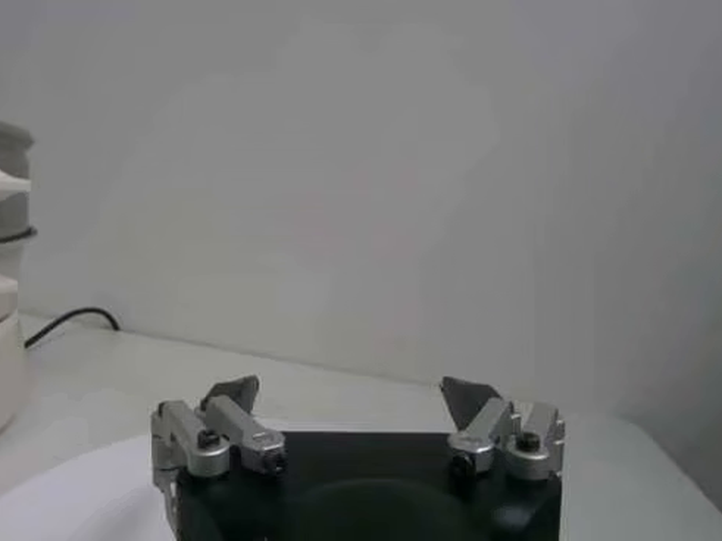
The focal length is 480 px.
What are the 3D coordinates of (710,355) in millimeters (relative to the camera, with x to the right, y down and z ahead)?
(346, 84, 498)

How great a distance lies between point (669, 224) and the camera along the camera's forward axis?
48.4cm

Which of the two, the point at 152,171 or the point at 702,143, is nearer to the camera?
the point at 702,143

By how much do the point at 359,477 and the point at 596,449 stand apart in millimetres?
382

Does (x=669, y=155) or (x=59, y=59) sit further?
(x=59, y=59)

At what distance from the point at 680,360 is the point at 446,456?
0.455 meters

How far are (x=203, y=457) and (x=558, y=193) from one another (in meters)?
0.454

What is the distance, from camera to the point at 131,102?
0.571 metres

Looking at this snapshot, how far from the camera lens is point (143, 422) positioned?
39.0cm

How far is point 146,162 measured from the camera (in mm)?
577

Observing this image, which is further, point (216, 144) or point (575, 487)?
point (216, 144)

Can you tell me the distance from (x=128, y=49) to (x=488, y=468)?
0.619 metres

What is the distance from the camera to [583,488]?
377 mm

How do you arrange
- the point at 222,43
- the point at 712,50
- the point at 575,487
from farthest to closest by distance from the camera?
the point at 222,43 > the point at 712,50 > the point at 575,487

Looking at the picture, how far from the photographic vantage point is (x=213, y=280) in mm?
579

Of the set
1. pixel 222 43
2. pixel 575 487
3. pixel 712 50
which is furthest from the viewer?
pixel 222 43

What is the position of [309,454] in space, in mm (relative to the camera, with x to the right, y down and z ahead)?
(-17, 59, 152)

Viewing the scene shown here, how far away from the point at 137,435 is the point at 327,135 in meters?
0.351

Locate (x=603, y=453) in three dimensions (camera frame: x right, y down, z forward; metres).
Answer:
(0.214, 0.162, 0.439)

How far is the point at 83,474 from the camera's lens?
0.882 ft

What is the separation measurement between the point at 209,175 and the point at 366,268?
0.218m

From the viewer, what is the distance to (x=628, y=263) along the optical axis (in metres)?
0.496

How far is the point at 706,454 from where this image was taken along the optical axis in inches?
20.22
